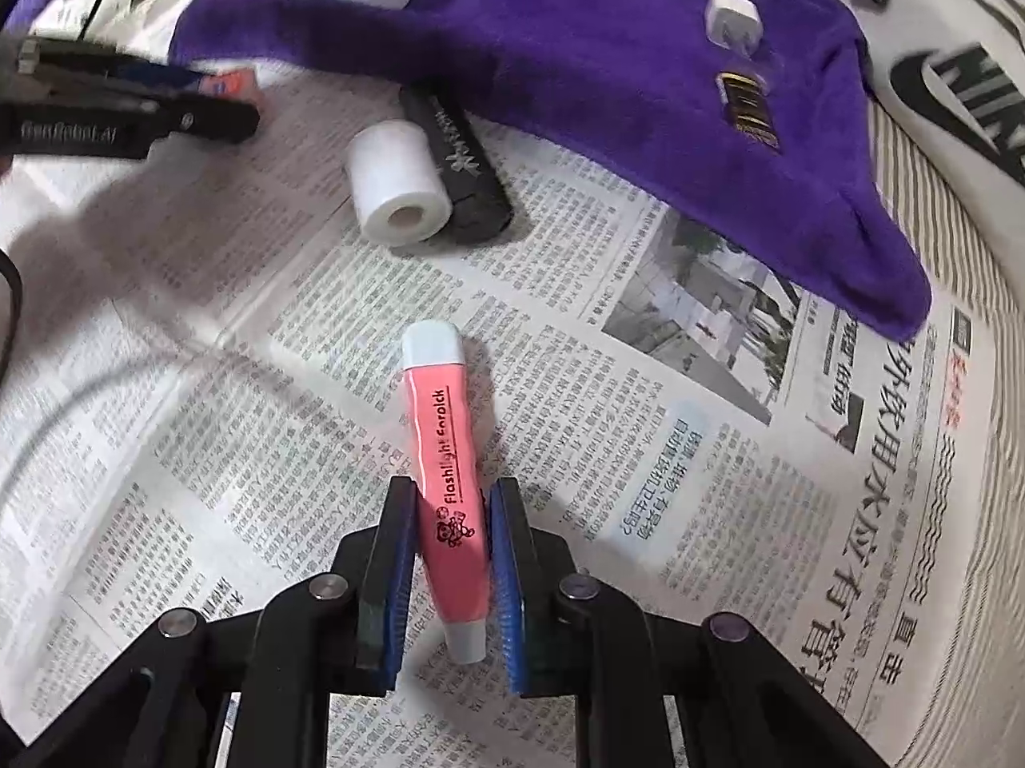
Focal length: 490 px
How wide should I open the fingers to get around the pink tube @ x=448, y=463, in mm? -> 14
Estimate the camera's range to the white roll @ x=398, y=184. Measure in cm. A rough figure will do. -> 14
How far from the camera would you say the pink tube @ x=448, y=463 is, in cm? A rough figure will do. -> 12
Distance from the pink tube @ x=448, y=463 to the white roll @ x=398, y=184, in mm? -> 80
